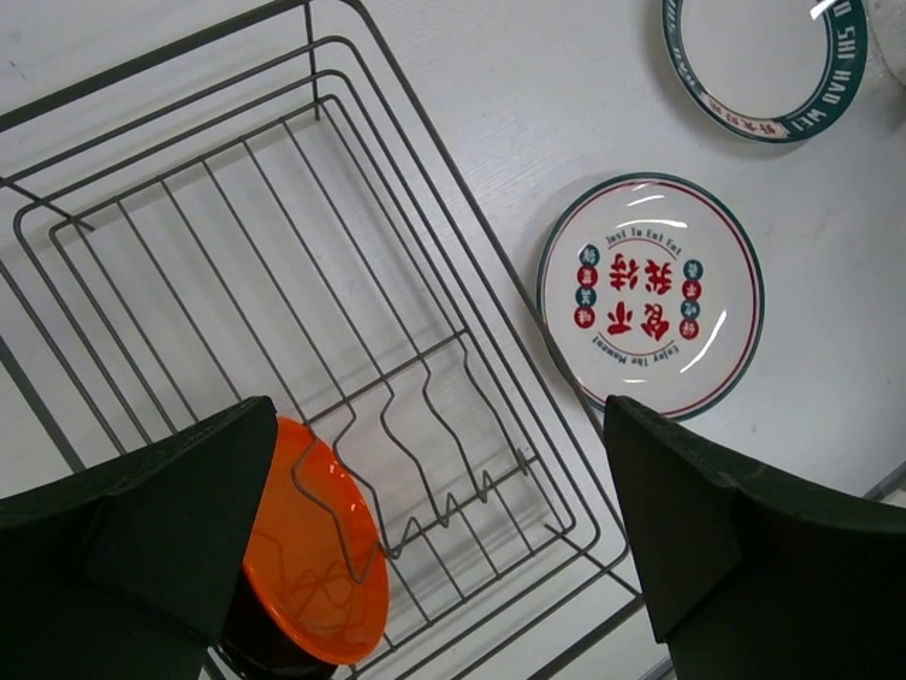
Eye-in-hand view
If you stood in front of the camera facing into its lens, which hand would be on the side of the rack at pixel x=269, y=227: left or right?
right
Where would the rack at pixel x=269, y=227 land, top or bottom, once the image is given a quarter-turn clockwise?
top
